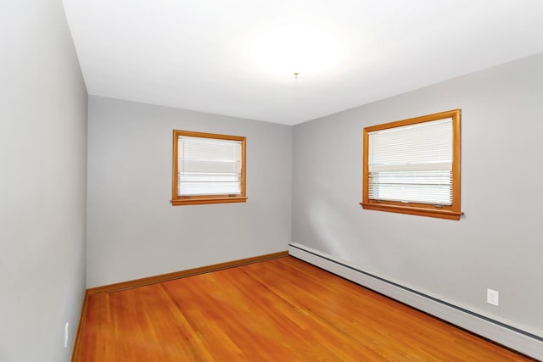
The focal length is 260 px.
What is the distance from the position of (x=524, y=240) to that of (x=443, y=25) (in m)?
1.83

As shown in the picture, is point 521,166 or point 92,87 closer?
point 521,166

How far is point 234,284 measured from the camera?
11.3 feet

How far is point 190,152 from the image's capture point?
3756 mm

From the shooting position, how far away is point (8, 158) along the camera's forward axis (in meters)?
0.77

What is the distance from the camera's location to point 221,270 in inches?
154

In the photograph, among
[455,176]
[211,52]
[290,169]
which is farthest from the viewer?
[290,169]

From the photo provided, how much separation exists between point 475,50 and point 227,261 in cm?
378

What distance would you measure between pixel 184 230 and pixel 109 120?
1.68 meters

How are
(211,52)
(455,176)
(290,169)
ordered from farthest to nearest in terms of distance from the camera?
(290,169), (455,176), (211,52)

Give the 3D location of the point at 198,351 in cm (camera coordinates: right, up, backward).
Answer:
(-60, -139, -213)

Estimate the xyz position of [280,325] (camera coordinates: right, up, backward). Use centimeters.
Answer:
(8, -138, -249)

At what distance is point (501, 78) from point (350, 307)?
2.59 metres

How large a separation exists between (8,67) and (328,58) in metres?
1.99

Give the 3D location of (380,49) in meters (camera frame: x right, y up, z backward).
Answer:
(0.84, 1.01, -2.01)

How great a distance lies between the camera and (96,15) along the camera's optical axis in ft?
5.28

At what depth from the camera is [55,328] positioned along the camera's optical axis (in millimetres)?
1405

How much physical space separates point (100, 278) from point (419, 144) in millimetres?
4004

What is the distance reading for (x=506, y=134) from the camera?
7.33 feet

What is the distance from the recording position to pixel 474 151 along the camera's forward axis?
2426mm

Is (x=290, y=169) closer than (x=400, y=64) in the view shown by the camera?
No

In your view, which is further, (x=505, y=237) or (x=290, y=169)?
(x=290, y=169)

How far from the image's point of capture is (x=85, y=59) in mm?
2184
